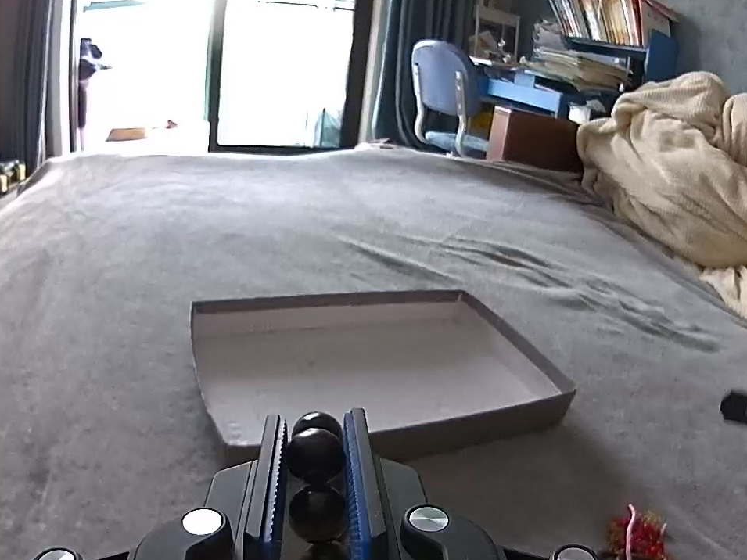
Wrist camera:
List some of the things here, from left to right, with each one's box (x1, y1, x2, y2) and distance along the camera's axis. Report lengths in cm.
1. shallow gray box: [192, 290, 575, 461], 42.9 cm
2. blue chair: [411, 40, 489, 158], 147.7 cm

